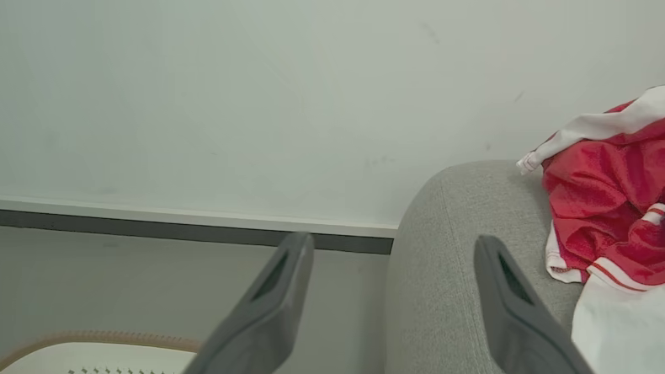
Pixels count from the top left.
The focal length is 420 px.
**i need the depth for the surface at (330, 344)**
Maybe 64.1 centimeters.

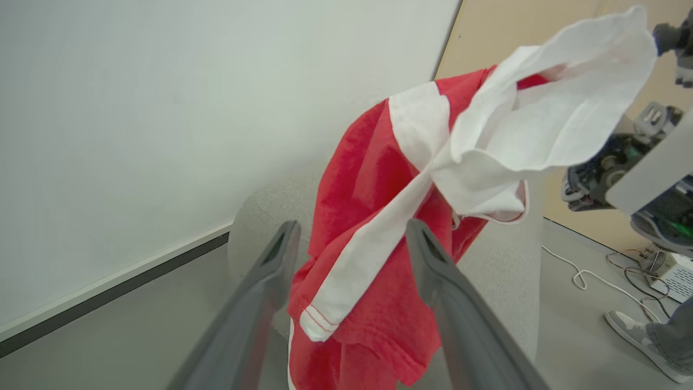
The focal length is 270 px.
**i need the depth for the surface at (610, 307)**
Maybe 95.9 centimeters.

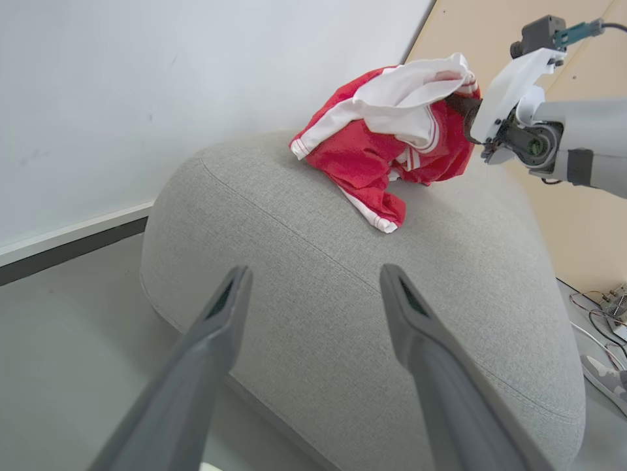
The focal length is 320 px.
**i need the depth for the clothing at (386, 131)**
Maybe 36.5 centimeters.

